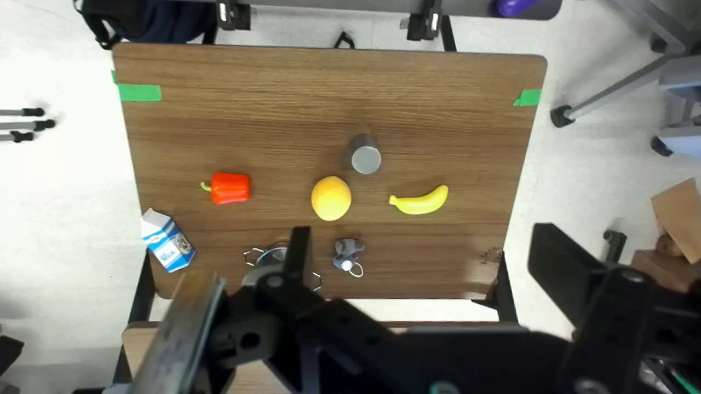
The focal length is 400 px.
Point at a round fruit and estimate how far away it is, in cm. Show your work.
Pixel: (332, 198)
Opposite edges: (321, 179), (340, 217)
Apparent size = √((340 − 321)² + (217 − 179)²) = 42 px
True size ≈ 6.9 cm
Depth = focal length × true size / apparent size = 400 × 6.9 / 42 = 65.7 cm
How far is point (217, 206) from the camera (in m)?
0.67
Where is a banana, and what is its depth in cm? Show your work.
Pixel: (420, 202)
Opposite edges: (396, 207), (447, 196)
Apparent size = √((447 − 396)² + (207 − 196)²) = 52 px
True size ≈ 8.7 cm
Depth = focal length × true size / apparent size = 400 × 8.7 / 52 = 66.9 cm
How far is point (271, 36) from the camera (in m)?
1.20
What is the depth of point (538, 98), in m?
0.62
